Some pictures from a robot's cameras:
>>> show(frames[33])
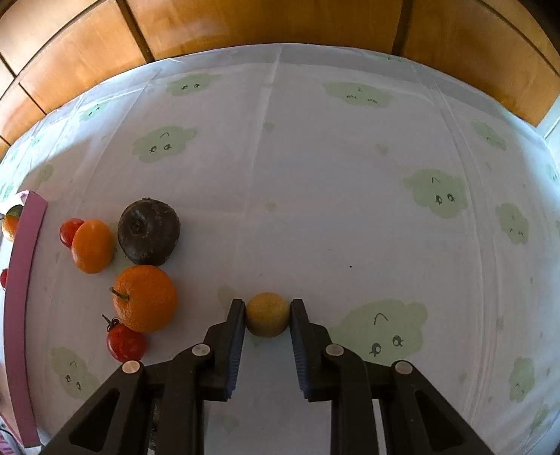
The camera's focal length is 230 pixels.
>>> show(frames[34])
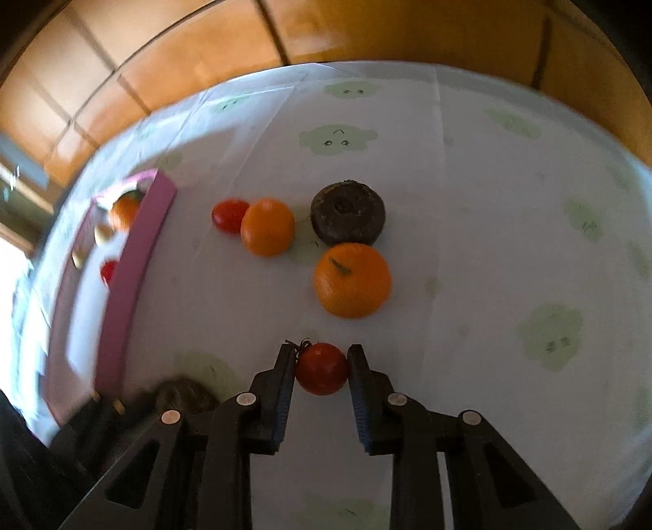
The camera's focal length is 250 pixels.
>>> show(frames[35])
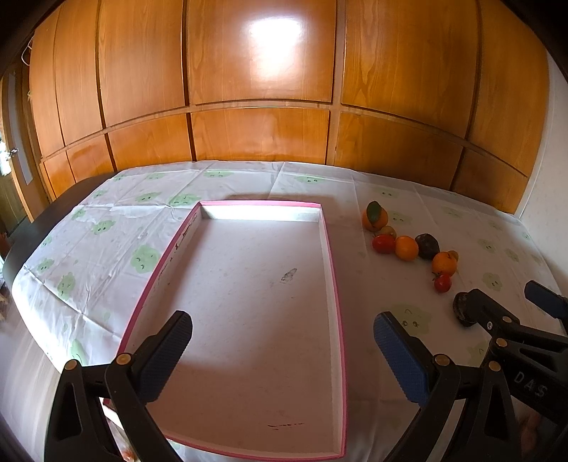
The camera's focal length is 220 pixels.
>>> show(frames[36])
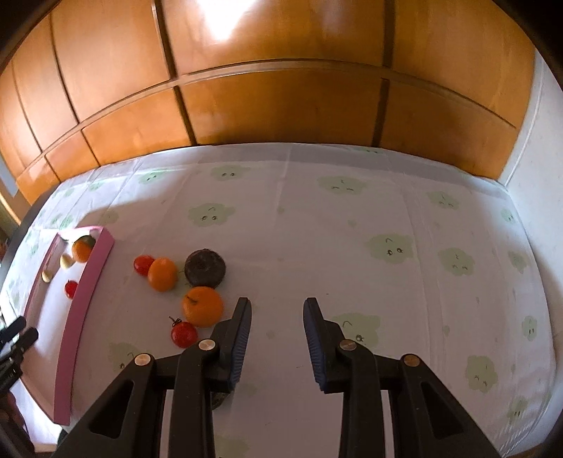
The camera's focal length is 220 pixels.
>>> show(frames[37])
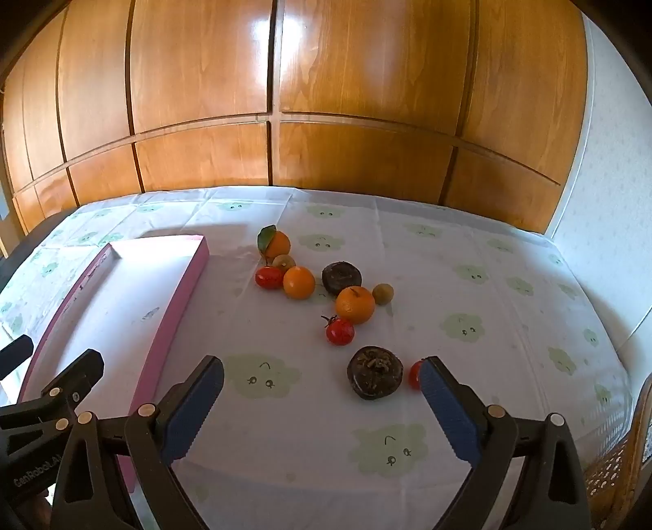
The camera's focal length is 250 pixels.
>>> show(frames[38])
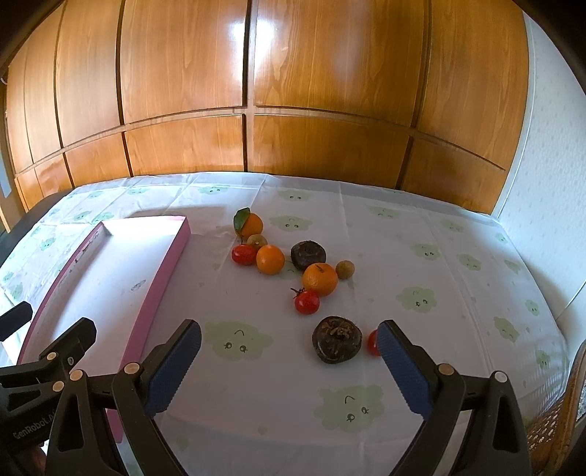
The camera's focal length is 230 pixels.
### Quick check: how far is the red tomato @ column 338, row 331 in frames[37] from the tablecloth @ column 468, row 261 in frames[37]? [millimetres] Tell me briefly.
277mm

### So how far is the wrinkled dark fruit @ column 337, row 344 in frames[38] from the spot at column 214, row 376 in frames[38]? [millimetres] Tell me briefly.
Somewhere around 117mm.

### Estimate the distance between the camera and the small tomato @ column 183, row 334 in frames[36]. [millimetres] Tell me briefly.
About 173mm.

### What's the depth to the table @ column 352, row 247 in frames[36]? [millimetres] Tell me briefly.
Its depth is about 241mm.

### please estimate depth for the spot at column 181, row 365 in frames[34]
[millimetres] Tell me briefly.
It's roughly 151mm from the lens.

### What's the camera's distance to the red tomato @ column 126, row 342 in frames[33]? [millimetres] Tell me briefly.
Depth: 100mm.

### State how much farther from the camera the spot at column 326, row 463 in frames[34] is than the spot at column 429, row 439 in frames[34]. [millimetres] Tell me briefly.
Roughly 56mm.

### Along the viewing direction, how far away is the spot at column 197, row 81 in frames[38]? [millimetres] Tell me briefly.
About 372mm from the camera.

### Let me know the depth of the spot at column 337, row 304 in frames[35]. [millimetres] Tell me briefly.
That's 185mm.

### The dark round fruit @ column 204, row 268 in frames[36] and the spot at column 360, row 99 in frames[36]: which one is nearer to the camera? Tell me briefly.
That's the dark round fruit @ column 204, row 268 in frames[36].

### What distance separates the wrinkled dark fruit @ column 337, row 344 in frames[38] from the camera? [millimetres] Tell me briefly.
About 190mm from the camera.

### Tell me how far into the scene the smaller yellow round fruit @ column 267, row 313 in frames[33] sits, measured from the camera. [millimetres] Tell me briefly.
That's 108mm.

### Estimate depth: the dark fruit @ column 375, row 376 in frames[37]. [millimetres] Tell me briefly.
About 190mm.

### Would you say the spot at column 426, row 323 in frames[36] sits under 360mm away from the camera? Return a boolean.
True

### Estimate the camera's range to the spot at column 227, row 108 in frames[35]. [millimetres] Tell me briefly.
I'd estimate 461mm.

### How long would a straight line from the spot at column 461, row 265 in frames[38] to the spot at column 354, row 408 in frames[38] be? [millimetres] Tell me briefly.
Around 321mm.

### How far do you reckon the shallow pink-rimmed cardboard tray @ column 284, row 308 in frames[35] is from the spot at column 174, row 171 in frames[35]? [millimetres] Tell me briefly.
Just about 474mm.

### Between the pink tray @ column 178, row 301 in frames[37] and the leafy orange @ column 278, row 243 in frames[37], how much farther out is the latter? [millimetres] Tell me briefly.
I'd say 72mm.

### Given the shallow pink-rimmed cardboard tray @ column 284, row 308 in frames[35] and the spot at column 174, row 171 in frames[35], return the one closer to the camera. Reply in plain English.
Going with the shallow pink-rimmed cardboard tray @ column 284, row 308 in frames[35].

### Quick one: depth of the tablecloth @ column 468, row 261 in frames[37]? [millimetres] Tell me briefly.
Roughly 363mm.

